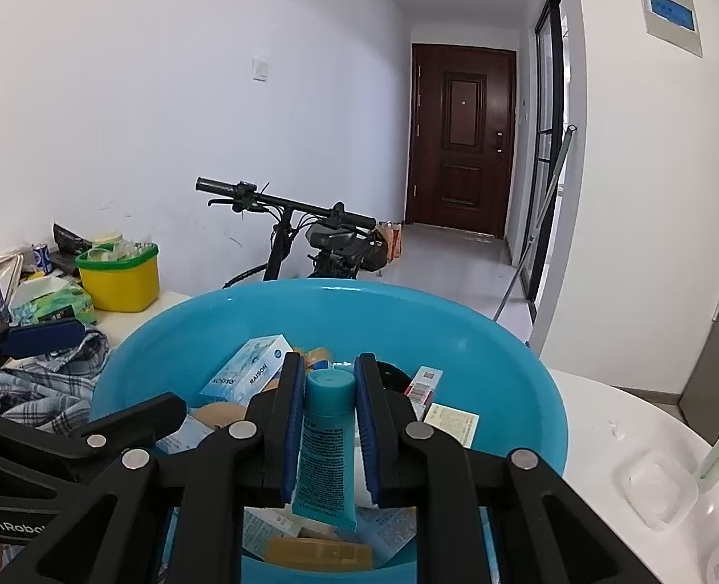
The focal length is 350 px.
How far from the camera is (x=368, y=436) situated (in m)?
0.080

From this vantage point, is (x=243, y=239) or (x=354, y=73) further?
(x=354, y=73)

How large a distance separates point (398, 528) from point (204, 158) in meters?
1.124

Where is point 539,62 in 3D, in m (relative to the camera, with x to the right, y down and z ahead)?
(1.532, -1.822, 2.129)

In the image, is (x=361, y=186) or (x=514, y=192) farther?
(x=514, y=192)

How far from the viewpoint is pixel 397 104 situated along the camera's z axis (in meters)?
2.961

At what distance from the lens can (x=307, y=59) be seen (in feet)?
4.584

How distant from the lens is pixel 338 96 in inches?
70.46

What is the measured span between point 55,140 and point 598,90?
67.05 inches

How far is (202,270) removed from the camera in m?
1.109

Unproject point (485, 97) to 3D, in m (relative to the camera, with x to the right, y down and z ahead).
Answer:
(1.407, -2.044, 3.174)

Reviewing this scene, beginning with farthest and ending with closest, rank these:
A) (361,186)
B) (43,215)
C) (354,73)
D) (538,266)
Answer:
(361,186) > (538,266) > (354,73) > (43,215)

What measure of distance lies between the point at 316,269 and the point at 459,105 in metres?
3.003

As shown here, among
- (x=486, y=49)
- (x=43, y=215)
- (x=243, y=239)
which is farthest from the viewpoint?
(x=486, y=49)

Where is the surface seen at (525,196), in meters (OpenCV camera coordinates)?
(1.526, -0.835, 2.851)

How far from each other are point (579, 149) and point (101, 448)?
1553mm

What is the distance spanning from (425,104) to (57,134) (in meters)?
3.681

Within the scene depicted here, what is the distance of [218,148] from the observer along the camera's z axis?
40.92 inches

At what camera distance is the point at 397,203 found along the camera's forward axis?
355.6 centimetres

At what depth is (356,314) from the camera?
0.383m

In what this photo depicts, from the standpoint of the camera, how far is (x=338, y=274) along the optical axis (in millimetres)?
1449

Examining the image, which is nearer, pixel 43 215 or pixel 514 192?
pixel 43 215

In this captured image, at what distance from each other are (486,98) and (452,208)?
131.8cm
